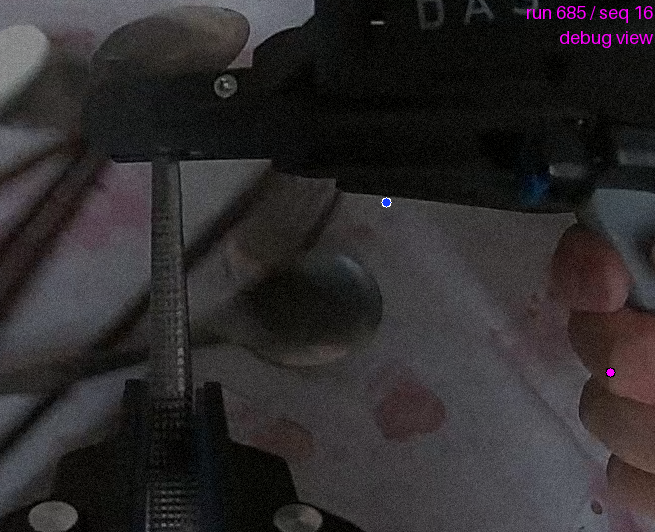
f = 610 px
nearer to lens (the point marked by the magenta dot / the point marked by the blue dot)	point marked by the magenta dot
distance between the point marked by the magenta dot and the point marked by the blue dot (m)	0.165
